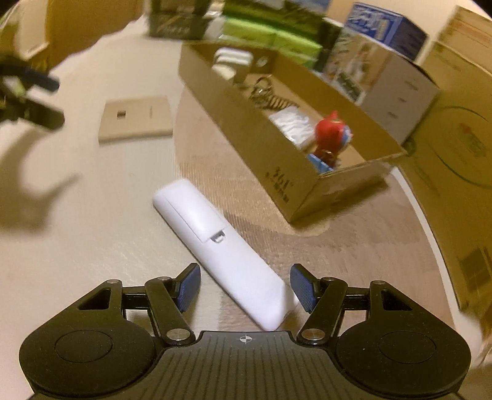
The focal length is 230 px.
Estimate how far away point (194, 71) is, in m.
0.277
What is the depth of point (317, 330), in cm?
6.0
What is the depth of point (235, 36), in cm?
43.9
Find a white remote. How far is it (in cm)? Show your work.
Pixel: (234, 266)
Opposite edges: (206, 270), (241, 237)
Apparent size = √((241 − 206)² + (270 − 237)²) = 48 px
Physical size ≈ 3.6 cm
Distance = focal length × physical size ÷ apparent size = 230 × 3.6 ÷ 48 = 17.2 cm
